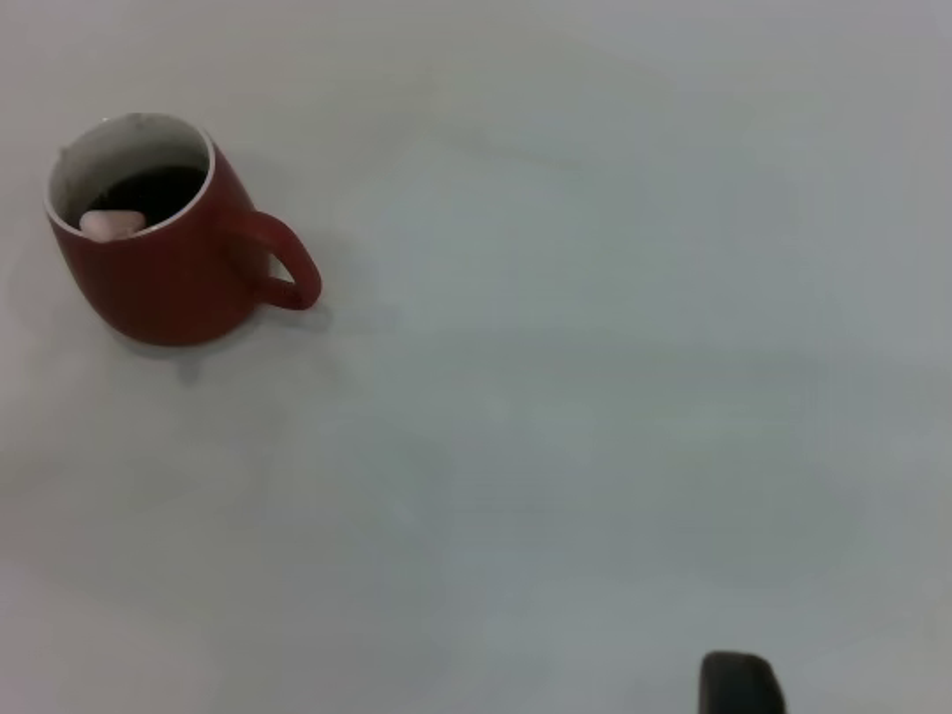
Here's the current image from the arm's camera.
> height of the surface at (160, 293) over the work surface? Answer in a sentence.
It's 5.2 centimetres up.
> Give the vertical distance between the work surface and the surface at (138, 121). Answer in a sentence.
Its height is 8.7 centimetres.
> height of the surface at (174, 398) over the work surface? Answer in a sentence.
Its height is 0.0 centimetres.
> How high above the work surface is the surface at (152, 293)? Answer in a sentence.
Its height is 5.3 centimetres.
